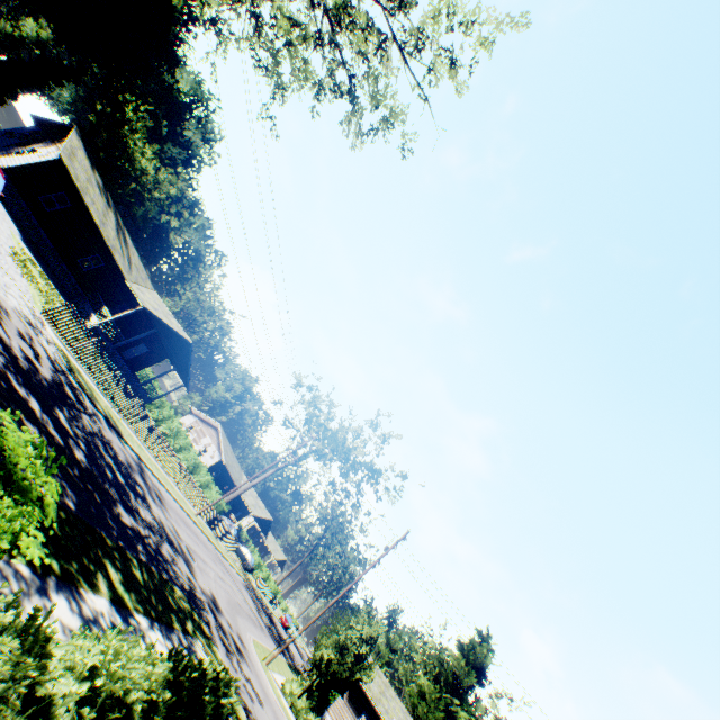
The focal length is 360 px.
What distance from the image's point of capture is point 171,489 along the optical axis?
947 inches

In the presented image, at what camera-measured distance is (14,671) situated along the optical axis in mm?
3199

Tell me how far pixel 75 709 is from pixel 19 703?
158 centimetres

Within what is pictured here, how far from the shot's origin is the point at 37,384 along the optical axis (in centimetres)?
1070

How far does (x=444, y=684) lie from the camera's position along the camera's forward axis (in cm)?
4103

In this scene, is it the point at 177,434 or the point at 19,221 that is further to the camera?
the point at 177,434

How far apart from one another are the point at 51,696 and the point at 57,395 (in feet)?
35.9

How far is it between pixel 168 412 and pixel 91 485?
35296 mm

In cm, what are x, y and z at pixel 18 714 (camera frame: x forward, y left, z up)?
(339, 321, -334)

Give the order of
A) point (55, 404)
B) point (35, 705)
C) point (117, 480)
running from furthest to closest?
1. point (117, 480)
2. point (55, 404)
3. point (35, 705)

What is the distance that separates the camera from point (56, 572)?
6074mm

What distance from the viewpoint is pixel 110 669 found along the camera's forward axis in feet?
15.1

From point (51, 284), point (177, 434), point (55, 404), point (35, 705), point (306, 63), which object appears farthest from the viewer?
point (177, 434)

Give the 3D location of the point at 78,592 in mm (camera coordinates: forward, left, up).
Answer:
(6371, 4987, -4111)

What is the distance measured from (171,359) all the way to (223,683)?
30.6 m

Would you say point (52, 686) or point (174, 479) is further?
point (174, 479)

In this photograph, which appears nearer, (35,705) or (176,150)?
(35,705)

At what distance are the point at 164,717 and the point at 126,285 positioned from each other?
1351 inches

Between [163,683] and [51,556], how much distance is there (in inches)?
118

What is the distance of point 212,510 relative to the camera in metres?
33.9

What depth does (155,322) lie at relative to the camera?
31.1 metres

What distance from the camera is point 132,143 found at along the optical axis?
5562 centimetres

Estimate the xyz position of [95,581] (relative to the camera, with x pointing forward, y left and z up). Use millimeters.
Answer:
(7164, 5272, -4399)
